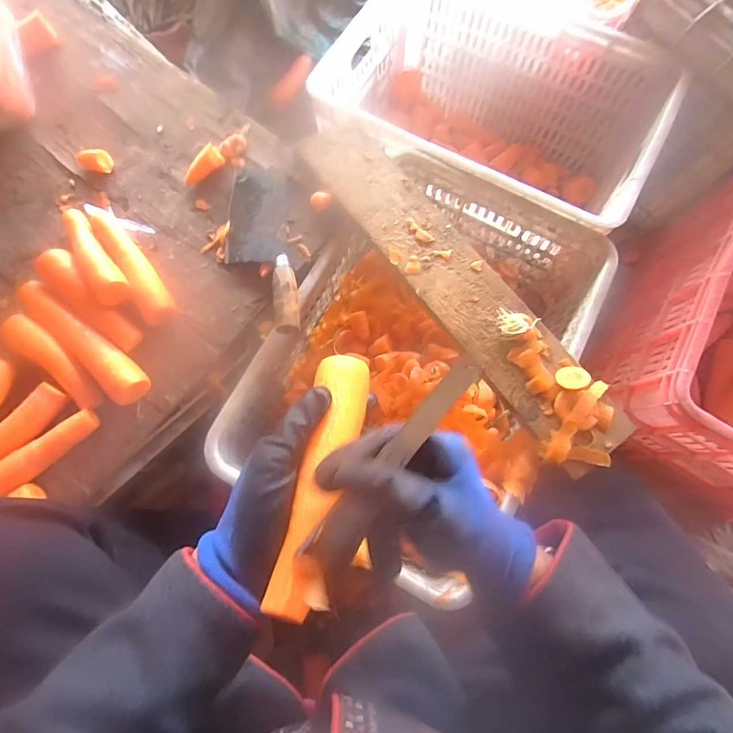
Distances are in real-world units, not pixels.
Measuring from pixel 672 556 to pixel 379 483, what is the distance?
0.376m

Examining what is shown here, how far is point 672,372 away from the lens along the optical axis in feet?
1.788

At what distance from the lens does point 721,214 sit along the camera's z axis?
0.682 metres

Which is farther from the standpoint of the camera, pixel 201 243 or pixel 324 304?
pixel 324 304

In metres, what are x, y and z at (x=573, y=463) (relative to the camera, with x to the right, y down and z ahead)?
(0.234, 0.109, 0.485)

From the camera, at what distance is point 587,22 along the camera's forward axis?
2.110 ft

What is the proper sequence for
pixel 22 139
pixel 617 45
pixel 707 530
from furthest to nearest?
1. pixel 707 530
2. pixel 617 45
3. pixel 22 139

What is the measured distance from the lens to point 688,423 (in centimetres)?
53.0

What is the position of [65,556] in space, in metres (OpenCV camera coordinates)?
(-0.263, 0.165, 0.375)

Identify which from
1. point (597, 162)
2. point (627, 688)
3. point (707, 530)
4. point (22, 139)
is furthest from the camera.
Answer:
point (597, 162)

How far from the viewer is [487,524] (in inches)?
11.03

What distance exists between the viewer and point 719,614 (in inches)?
13.72

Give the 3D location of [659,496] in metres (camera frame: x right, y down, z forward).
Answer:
(0.547, 0.241, 0.806)

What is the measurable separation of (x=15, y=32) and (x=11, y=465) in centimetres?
58.3

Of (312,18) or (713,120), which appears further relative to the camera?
(312,18)

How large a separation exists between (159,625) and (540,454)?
1.315 feet

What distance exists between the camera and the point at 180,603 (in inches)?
10.40

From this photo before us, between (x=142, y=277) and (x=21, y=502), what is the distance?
0.265m

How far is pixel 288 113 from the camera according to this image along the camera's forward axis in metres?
0.999

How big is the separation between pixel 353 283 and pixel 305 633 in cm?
56.4

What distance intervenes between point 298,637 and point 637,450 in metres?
0.625

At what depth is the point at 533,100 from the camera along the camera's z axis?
2.652 ft

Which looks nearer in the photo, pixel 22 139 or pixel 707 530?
pixel 22 139
